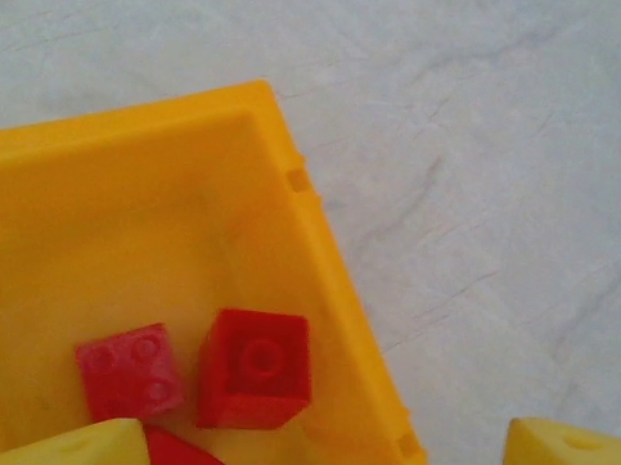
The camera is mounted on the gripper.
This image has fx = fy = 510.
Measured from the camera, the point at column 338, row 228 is 247 mm away.
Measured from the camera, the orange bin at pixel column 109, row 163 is 151 mm away.
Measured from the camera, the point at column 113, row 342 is 177 mm away.
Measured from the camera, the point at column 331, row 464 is 194 mm away.
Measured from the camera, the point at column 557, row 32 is 344 mm away.
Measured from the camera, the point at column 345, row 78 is 269 mm away.
